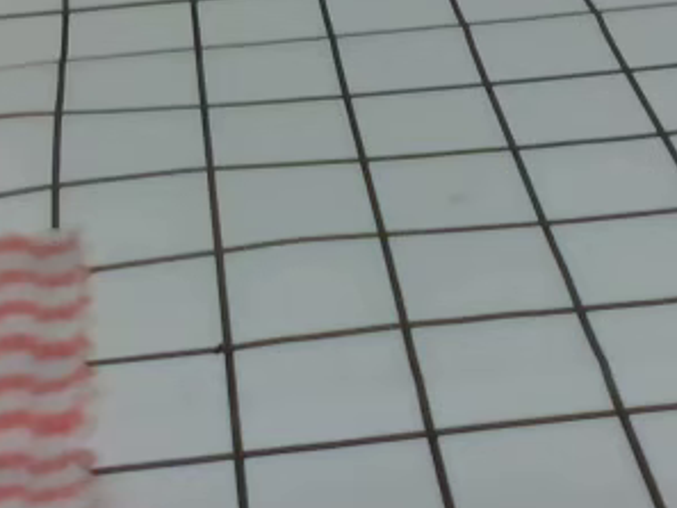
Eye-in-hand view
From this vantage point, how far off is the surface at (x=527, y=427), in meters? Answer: approx. 0.350 m
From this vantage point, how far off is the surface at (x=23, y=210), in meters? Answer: approx. 0.410 m
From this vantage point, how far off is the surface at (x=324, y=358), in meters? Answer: approx. 0.366 m
